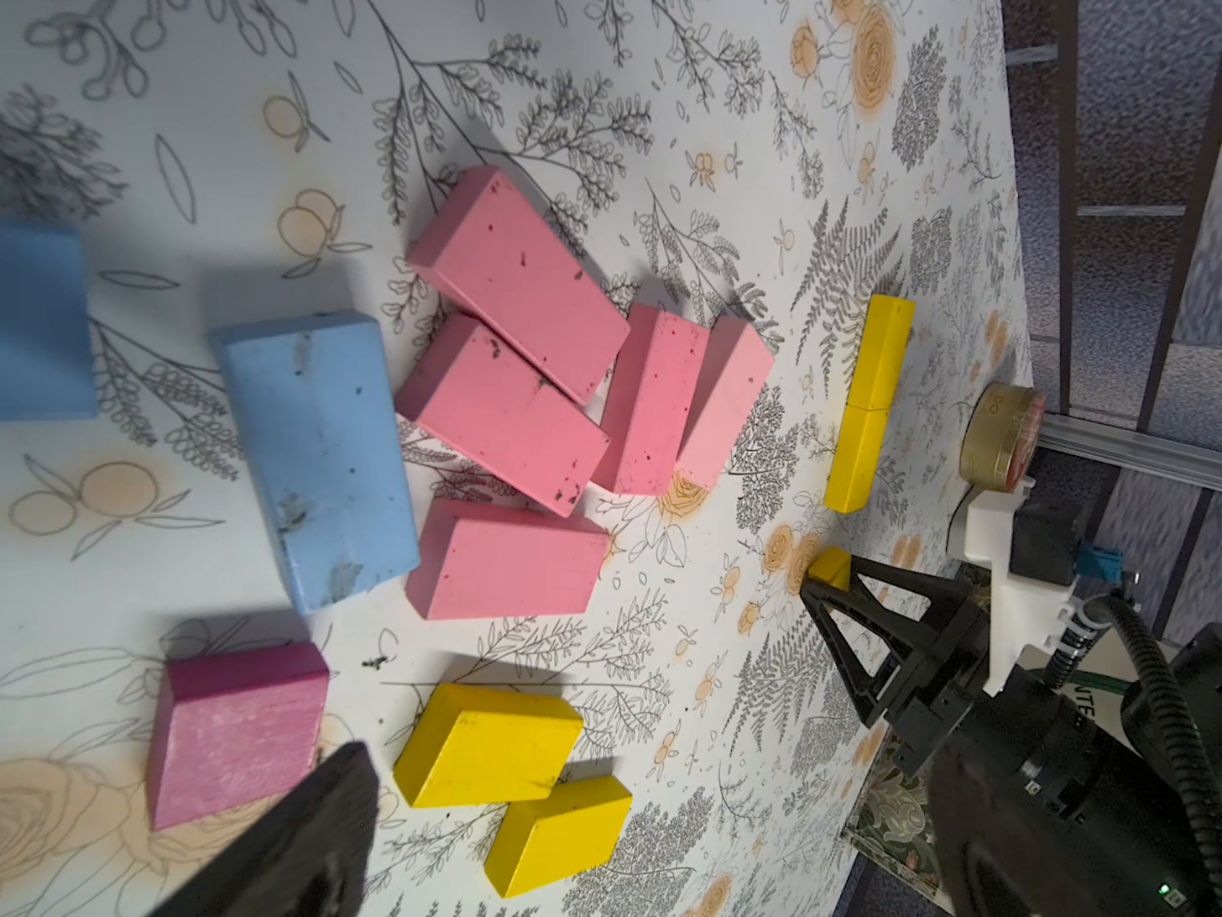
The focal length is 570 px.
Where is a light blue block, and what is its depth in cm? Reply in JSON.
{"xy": [304, 368], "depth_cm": 11.5}
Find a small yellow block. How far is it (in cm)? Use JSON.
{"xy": [891, 311], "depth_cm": 31.2}
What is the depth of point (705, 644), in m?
0.29
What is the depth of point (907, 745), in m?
0.30
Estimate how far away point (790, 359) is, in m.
0.28
